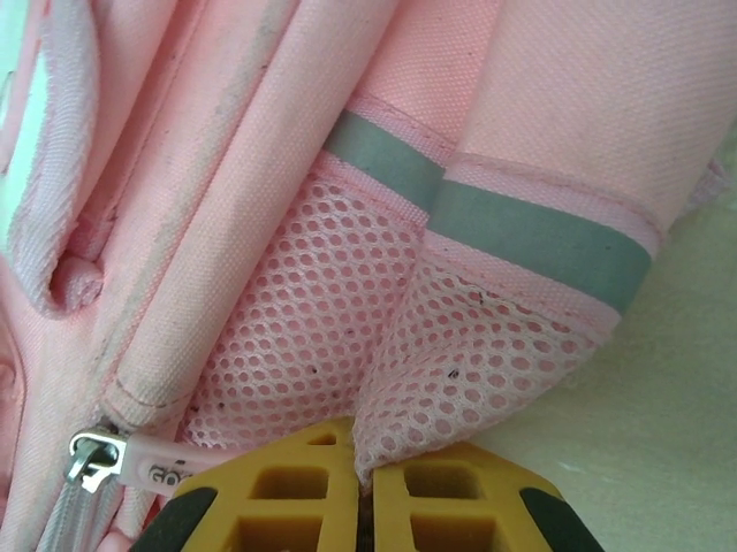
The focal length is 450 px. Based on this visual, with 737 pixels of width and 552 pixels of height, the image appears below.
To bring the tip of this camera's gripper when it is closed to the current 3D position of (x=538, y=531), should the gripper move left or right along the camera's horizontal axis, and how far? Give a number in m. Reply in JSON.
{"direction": "right", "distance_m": 0.020}

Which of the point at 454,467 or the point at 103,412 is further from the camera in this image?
the point at 103,412

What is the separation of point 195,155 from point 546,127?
67mm

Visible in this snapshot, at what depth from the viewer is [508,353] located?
7.6cm

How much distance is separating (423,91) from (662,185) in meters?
0.05

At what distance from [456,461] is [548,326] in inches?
1.06

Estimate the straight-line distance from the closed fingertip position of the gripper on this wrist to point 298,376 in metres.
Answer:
0.02

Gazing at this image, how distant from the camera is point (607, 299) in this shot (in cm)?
7.5

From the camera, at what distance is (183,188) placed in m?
0.09

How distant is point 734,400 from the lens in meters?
0.10

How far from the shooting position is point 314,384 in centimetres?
10.6

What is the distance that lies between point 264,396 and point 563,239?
7.3cm

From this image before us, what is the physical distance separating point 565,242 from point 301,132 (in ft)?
0.18

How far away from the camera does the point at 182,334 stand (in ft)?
0.31

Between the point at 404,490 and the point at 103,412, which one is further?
the point at 103,412

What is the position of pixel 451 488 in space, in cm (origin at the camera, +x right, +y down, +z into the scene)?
(1.4, 3.5, 7.3)

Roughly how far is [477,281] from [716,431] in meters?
0.08

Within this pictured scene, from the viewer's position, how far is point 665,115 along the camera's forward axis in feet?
0.23

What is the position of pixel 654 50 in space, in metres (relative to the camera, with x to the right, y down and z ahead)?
(0.045, -0.035, 0.071)

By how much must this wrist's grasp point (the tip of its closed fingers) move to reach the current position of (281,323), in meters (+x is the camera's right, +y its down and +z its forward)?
(-0.020, -0.023, 0.008)

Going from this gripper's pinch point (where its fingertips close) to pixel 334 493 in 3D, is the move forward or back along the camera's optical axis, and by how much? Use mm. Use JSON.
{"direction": "back", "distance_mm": 31}

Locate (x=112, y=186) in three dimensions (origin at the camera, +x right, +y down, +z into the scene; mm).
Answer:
(-60, -21, 107)

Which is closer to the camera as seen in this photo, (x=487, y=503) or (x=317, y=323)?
(x=487, y=503)

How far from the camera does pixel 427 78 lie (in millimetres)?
95

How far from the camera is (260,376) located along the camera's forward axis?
0.10m
